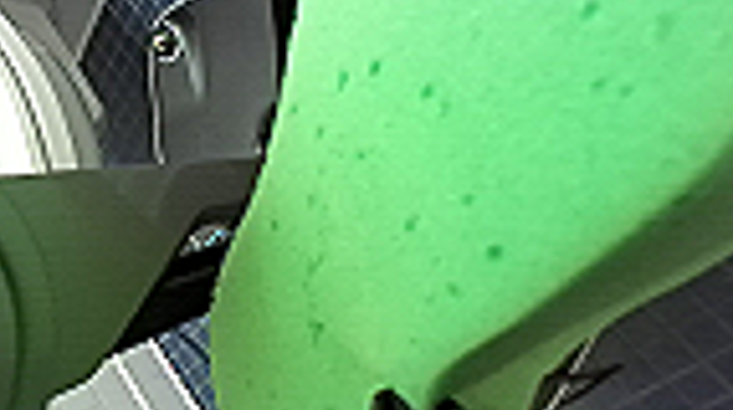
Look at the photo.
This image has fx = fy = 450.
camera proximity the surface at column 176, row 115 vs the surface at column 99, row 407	surface at column 176, row 115
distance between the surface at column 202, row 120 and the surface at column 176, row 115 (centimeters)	5.7
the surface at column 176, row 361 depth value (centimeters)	107.5
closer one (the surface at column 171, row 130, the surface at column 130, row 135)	surface at column 171, row 130
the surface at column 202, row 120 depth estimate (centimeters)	61.3
